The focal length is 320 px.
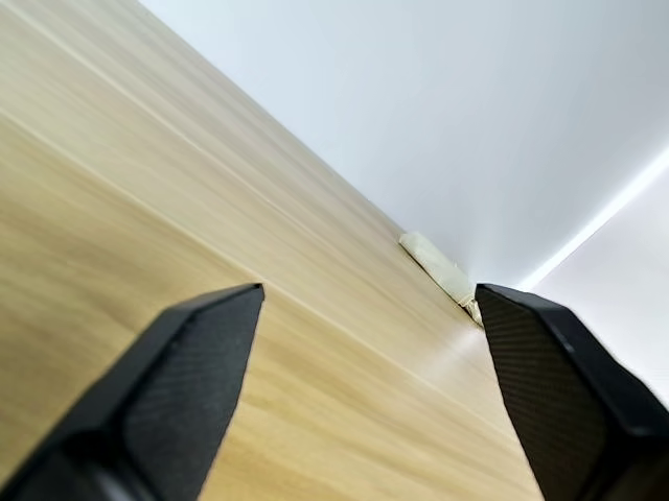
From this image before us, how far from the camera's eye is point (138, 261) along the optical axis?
13.7 cm

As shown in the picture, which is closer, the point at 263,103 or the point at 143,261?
the point at 143,261

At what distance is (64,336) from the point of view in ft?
0.323

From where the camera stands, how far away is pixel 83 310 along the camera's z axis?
0.108 meters

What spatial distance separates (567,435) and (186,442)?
7.3 cm

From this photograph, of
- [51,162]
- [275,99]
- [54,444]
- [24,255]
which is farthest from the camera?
[275,99]

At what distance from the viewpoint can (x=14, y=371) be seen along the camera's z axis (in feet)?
0.274

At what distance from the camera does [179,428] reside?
0.062 m

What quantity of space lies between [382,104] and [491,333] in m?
0.591

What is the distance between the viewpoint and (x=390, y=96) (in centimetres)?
57.9

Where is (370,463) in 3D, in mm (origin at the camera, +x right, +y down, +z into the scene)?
(16, 92, 150)

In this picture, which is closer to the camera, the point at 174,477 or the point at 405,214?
the point at 174,477

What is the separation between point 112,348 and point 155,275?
0.040 m

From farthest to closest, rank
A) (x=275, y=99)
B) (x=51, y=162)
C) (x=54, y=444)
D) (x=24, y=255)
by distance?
1. (x=275, y=99)
2. (x=51, y=162)
3. (x=24, y=255)
4. (x=54, y=444)

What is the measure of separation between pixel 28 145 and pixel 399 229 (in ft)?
2.100

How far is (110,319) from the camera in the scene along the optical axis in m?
0.112

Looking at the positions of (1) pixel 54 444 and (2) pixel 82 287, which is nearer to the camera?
(1) pixel 54 444

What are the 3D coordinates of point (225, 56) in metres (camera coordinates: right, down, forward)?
(-0.180, -0.342, 0.514)

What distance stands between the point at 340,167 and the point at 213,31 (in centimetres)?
29.4

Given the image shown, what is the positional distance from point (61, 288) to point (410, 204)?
0.650 m

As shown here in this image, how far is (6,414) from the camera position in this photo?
3.03 inches

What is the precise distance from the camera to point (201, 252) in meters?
0.170

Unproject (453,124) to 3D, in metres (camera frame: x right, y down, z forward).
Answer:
(0.227, -0.281, 0.621)
